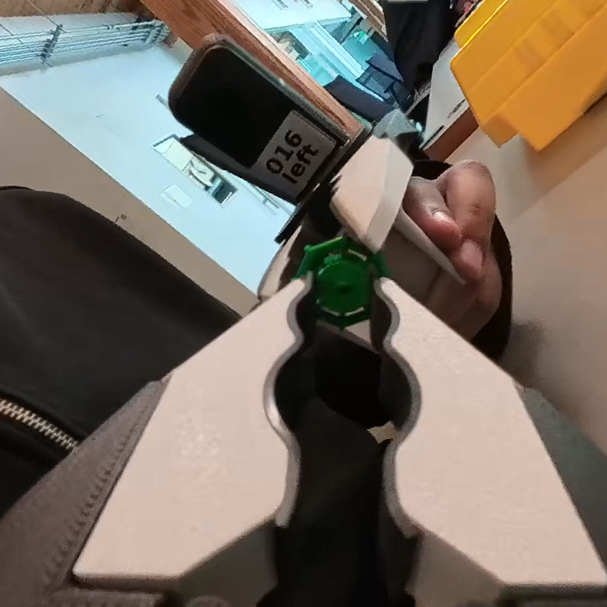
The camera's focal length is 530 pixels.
The point at (x=85, y=412) has a depth from the camera of 26 centimeters.
Checking the point at (x=108, y=229) against the point at (x=198, y=511), the one with less depth is the point at (x=198, y=511).
Taking depth into account, the point at (x=108, y=229) and the point at (x=421, y=240) are 25 centimeters apart.
The direct distance between the point at (x=147, y=278) and the point at (x=298, y=179) works out to 13 centimeters.
Checking the point at (x=421, y=240) against the point at (x=147, y=278), the one with less depth is the point at (x=421, y=240).
The point at (x=298, y=179) sits 29 centimeters from the camera.
From the viewpoint of this photo, the point at (x=386, y=580) is 22 centimeters away.
